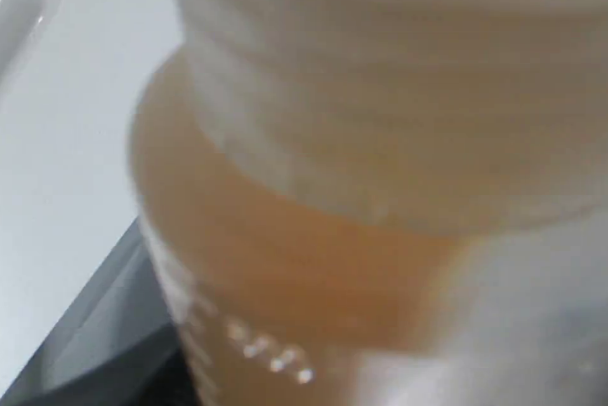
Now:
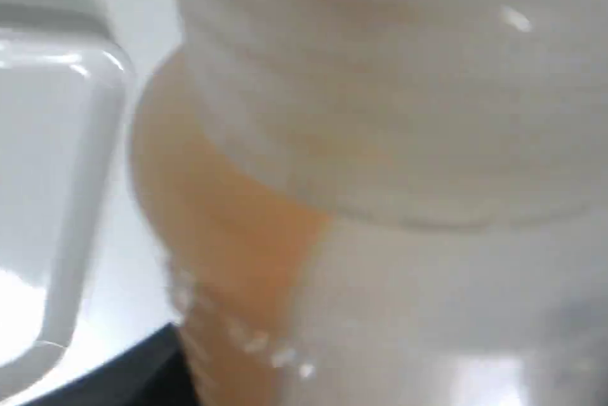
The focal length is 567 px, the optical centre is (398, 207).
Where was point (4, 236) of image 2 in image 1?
out of view
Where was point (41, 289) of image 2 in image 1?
out of view
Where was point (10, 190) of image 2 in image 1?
out of view
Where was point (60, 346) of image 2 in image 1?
out of view
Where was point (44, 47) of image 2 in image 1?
out of view
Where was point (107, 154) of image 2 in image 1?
[11, 71]
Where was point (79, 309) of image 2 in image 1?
out of view
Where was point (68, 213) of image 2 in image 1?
out of view
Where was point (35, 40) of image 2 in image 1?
out of view
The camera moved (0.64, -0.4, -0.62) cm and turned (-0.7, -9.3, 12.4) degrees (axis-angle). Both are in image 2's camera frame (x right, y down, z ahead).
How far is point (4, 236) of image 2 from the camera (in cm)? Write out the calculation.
Same point in image 1: out of view, so can't triangulate
Estimated depth: about 27.7 cm
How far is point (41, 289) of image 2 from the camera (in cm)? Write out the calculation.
Same point in image 1: out of view, so can't triangulate
Estimated depth: about 31.5 cm
